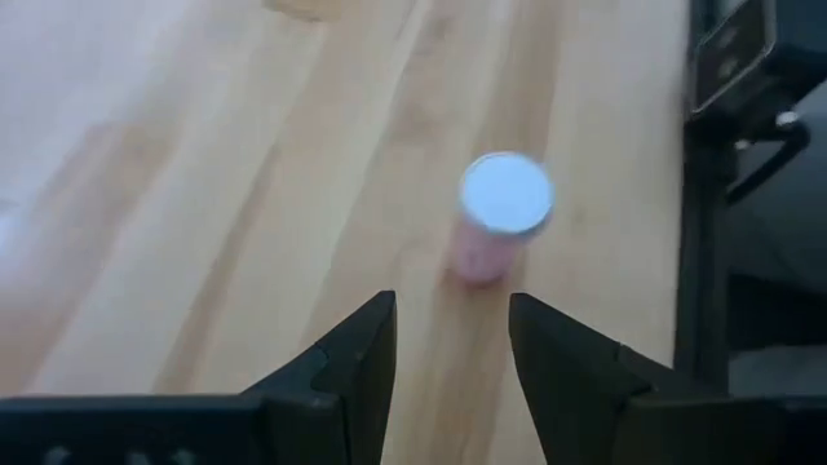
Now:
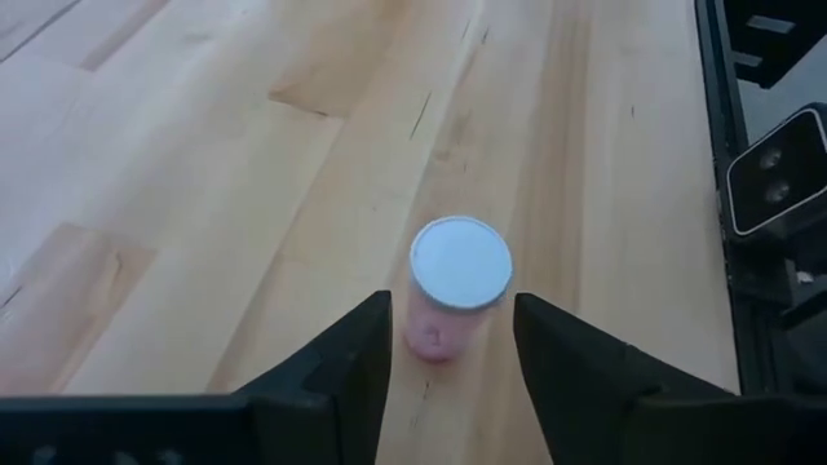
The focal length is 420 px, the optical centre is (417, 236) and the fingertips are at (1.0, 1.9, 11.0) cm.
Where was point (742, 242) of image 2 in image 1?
[696, 118]
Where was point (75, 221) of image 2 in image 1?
[102, 122]
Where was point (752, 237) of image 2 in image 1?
[705, 113]
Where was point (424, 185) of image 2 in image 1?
[404, 79]
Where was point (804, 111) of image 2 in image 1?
out of view
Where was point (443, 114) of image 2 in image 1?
[422, 20]
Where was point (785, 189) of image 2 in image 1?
[733, 64]
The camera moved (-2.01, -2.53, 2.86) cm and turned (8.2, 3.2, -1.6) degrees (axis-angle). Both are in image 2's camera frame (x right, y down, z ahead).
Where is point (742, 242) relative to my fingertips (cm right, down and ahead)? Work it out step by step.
Same point in image 1: (696, 118)
Lens distortion: small
With the camera's turn undone = (696, 118) rotated by (-8.2, -3.2, 1.6) degrees = (659, 191)
Parallax in x = 659 - 742 = -83 px
Pixels from centre = 659 - 417 = 242 px
Depth = (focal length * move right - pixels from centre * move ahead) / parallax = (420 * (-2.01) - 242 * 2.86) / (-83) = (-844.2 - 692.12) / (-83) = -1536.32 / (-83) = 18.5 cm
Right of the camera: about 14.5 cm
Down from the camera: about 0.3 cm
Offset = (right, down, depth) - fingertips = (14.5, 0.3, 18.5) - (1.0, 1.9, 11.0) = (13.5, -1.6, 7.5) cm
Between the fingers? no
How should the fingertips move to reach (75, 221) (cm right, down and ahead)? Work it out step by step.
Same point in image 1: (102, 122)
Lens distortion: small
With the camera's turn undone = (102, 122) rotated by (-8.2, -3.2, 1.6) degrees = (77, 172)
Parallax in y = 172 - 221 = -49 px
Pixels from centre = 172 - 236 = -64 px
Depth = (focal length * move down - pixels from centre * move ahead) / parallax = (420 * (-2.53) - (-64) * 2.86) / (-49) = (-1062.6 - (-183.04)) / (-49) = -879.56 / (-49) = 18.0 cm
Right of the camera: about -14.9 cm
Down from the camera: about -0.6 cm
Offset = (right, down, depth) - fingertips = (-14.9, -0.6, 18.0) - (1.0, 1.9, 11.0) = (-15.9, -2.5, 7.0) cm
Between the fingers? no
